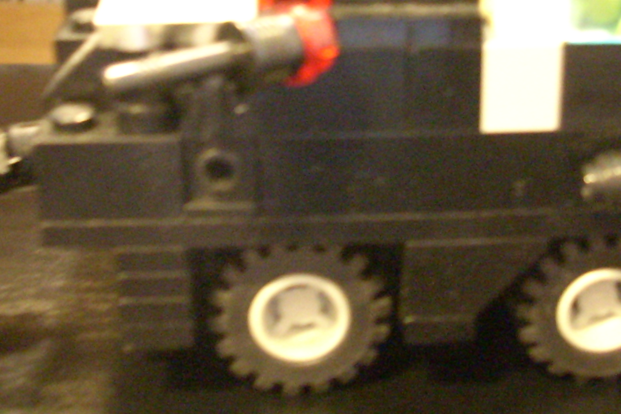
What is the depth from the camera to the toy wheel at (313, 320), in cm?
14.7
